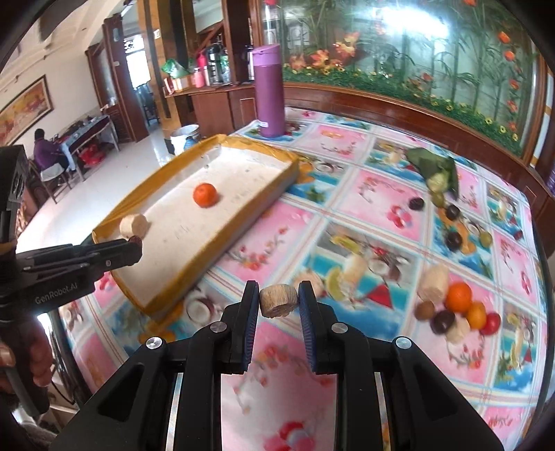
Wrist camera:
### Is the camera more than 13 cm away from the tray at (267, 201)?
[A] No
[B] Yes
B

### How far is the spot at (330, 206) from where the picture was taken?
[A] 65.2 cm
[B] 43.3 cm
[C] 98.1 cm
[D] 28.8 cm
D

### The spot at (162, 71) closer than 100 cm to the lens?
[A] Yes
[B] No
B

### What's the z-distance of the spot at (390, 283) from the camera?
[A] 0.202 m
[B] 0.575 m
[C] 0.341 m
A

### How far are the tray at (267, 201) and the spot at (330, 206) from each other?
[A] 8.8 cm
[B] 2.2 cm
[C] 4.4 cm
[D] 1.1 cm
A

